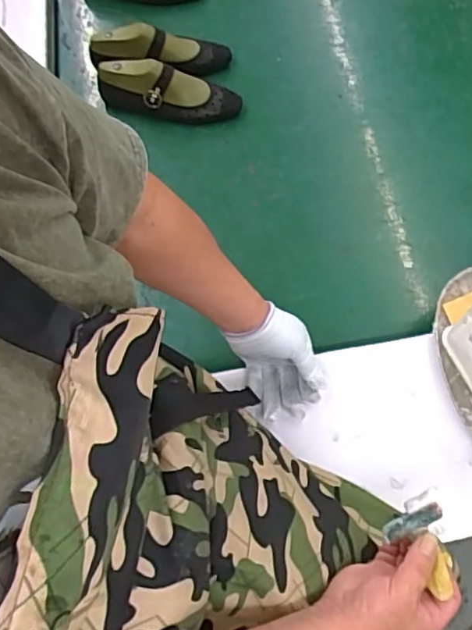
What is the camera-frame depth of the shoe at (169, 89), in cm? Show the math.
Opposite edges: (97, 78), (242, 108)
Actual size parallel to the image plane: about 25.0 cm
Apparent size = sqrt((242 - 97)^2 + (108 - 78)^2) = 148 px
Focal length: about 580 px
Depth = focal length * actual size / apparent size = 580 * 25.0 / 148 = 98.0 cm
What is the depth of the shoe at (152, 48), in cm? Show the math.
Opposite edges: (89, 41), (231, 56)
Actual size parallel to the image plane: about 25.2 cm
Apparent size = sqrt((231 - 89)^2 + (56 - 41)^2) = 143 px
Depth = focal length * actual size / apparent size = 580 * 25.2 / 143 = 102.2 cm
